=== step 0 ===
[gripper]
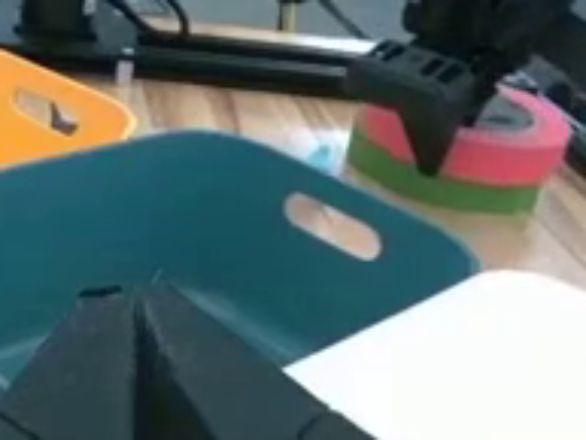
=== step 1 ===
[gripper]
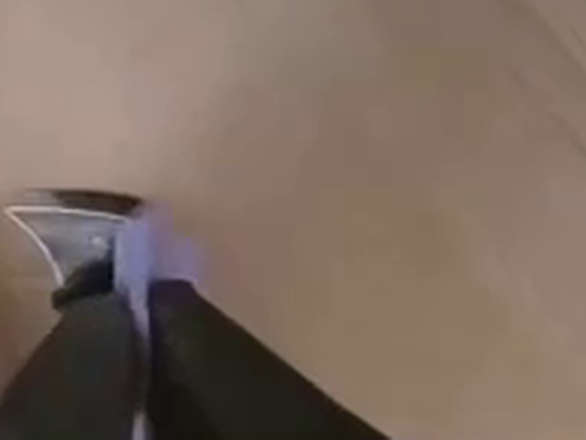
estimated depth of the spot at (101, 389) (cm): 8
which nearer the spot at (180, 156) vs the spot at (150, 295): spot at (150, 295)
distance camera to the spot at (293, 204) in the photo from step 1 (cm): 12
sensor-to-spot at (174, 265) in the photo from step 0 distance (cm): 45
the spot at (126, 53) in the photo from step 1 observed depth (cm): 12
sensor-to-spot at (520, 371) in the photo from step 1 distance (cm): 12
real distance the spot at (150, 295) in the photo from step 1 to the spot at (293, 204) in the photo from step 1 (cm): 3
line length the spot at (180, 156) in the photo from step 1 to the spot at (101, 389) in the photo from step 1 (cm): 5
